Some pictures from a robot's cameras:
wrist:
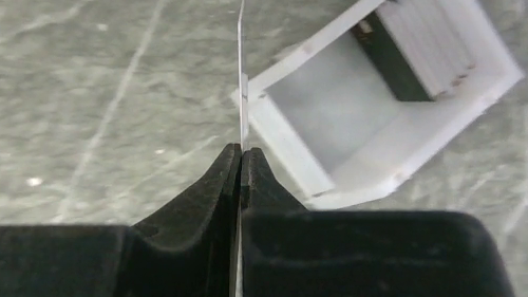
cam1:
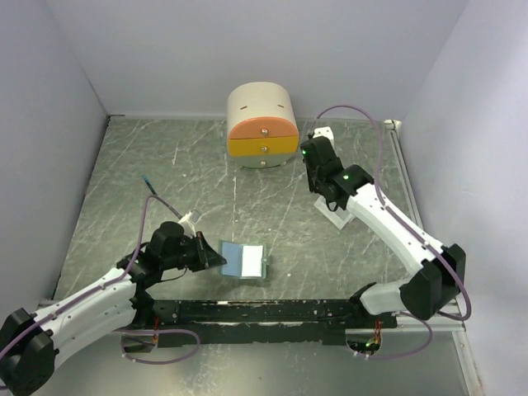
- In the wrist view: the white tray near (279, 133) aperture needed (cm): 12
